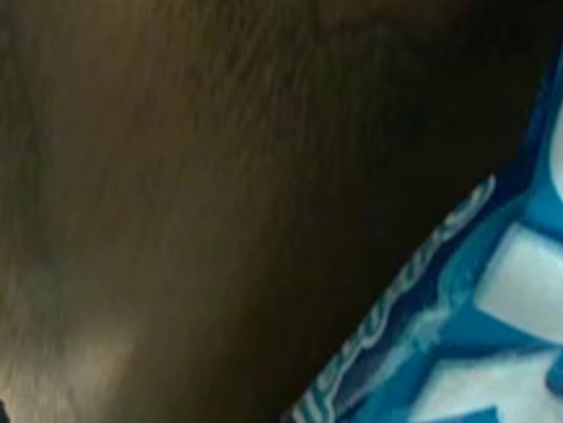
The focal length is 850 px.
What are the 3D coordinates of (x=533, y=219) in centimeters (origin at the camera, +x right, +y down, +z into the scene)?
(2.0, 0.1, 6.6)

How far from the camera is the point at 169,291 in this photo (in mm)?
117

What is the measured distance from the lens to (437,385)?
74 mm

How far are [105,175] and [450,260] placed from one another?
52 millimetres

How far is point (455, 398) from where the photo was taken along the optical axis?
0.243 ft

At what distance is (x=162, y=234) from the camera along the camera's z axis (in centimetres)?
11.3

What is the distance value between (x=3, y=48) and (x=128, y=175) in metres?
0.021

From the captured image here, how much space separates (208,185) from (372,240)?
2.2 cm

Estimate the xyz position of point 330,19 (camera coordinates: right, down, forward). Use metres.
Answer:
(0.006, -0.022, 0.096)

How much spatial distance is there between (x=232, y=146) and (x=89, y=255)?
2.5 cm

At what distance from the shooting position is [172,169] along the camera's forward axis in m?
0.108

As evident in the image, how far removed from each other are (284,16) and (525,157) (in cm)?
3.9

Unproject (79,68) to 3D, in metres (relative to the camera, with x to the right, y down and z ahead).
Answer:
(-0.023, -0.017, 0.103)

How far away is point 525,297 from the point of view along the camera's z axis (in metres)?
0.067

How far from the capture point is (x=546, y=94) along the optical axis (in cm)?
7.0

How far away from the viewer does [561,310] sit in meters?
0.067

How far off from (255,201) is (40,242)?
2.9 centimetres

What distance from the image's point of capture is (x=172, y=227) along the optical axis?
0.368 feet
